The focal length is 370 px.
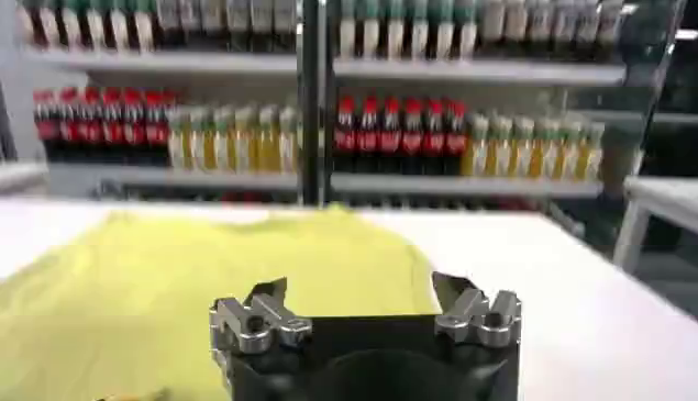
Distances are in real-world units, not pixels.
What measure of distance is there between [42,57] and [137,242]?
1041mm

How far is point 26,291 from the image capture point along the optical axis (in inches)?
13.24

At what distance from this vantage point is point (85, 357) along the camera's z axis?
27.0cm

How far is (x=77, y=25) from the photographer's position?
41.88 inches

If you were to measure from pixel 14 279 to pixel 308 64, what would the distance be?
840mm

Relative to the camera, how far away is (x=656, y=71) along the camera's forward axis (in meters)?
1.011

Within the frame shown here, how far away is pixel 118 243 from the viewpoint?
423 millimetres

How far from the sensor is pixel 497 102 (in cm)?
114.8

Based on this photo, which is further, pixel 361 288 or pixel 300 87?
pixel 300 87

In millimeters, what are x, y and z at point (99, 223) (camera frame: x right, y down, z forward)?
(-315, 29, 459)

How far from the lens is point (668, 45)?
38.83 inches

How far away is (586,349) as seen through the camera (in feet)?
0.961

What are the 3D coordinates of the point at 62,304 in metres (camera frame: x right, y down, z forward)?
(-0.255, 0.093, 0.322)

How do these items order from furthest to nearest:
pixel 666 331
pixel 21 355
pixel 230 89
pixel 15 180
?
1. pixel 230 89
2. pixel 15 180
3. pixel 666 331
4. pixel 21 355

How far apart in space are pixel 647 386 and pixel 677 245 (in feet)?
7.944

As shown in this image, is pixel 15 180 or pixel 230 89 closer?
pixel 15 180

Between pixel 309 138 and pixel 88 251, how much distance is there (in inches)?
29.70

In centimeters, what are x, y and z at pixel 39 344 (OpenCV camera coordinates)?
(-24.0, 11.1, 28.0)

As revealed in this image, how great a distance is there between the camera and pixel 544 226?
0.507 m

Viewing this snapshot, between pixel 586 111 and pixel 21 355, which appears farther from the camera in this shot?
pixel 586 111

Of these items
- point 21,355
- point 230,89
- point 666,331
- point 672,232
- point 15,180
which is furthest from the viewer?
point 672,232

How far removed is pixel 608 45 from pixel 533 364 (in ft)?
3.946

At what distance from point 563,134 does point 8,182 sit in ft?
4.616
